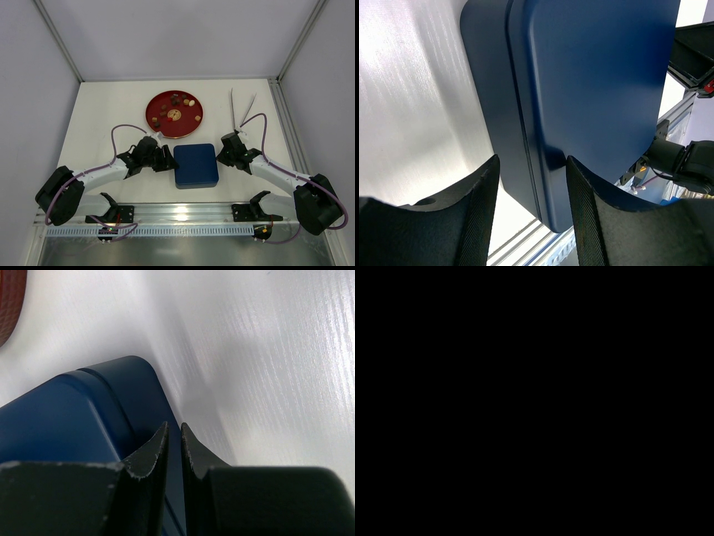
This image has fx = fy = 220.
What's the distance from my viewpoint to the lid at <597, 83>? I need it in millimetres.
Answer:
It's roughly 143 mm from the lens.
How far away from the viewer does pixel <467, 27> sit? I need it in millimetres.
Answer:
Roughly 129 mm.
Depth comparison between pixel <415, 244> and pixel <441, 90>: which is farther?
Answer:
The farther one is pixel <441, 90>.
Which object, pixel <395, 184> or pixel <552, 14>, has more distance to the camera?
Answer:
Pixel <395, 184> is deeper.
